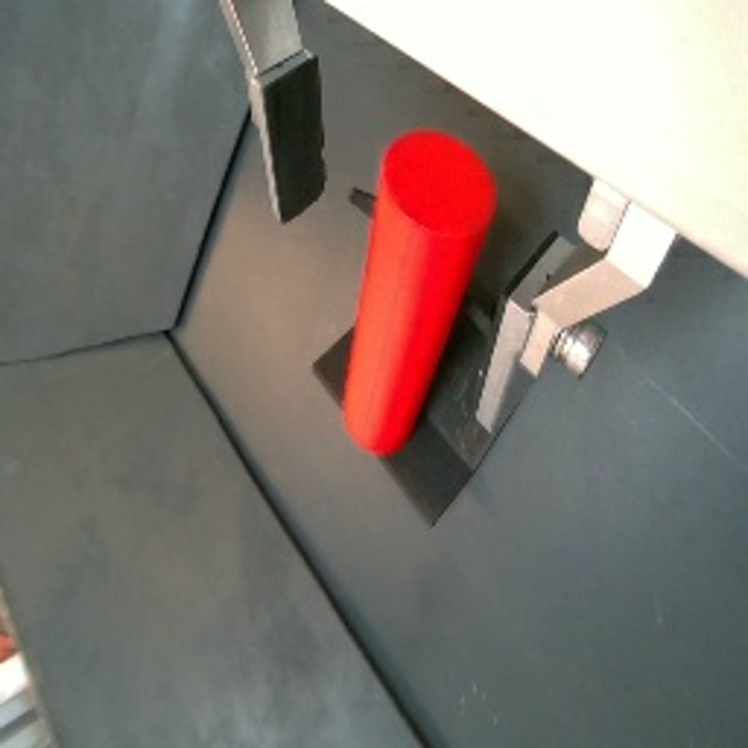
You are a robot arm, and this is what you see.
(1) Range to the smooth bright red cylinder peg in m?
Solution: Around 0.185 m
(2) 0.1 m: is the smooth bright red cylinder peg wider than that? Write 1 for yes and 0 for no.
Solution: 0
